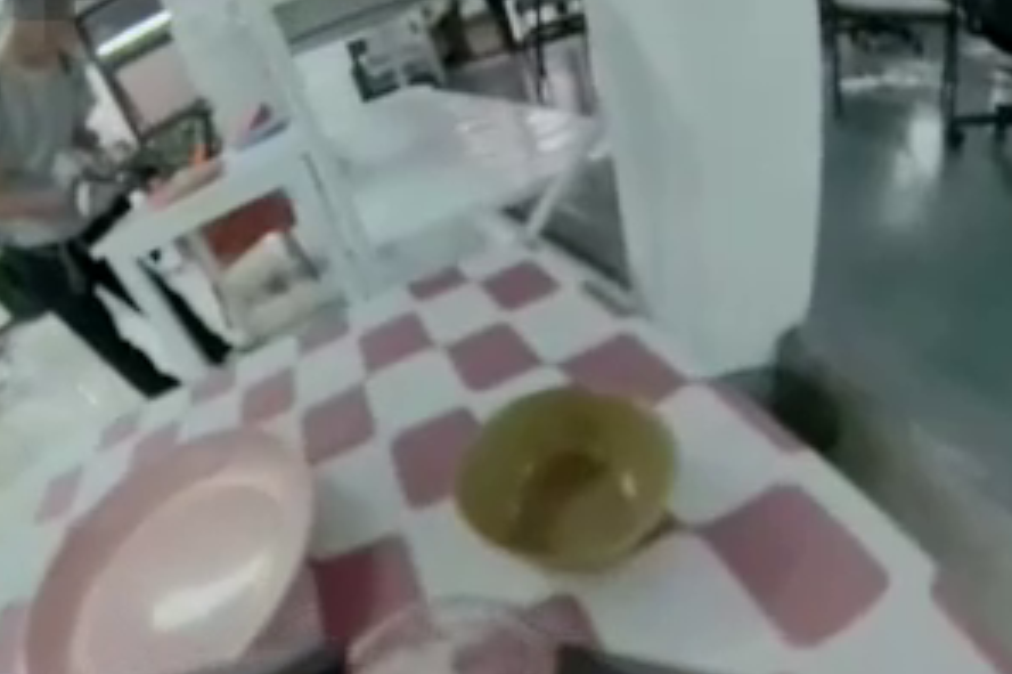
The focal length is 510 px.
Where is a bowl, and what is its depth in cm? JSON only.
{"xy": [569, 473], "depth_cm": 30.0}
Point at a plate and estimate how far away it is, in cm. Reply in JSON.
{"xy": [165, 583], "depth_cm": 33.6}
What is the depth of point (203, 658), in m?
0.277
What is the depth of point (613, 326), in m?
0.399
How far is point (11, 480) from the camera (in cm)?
209.2
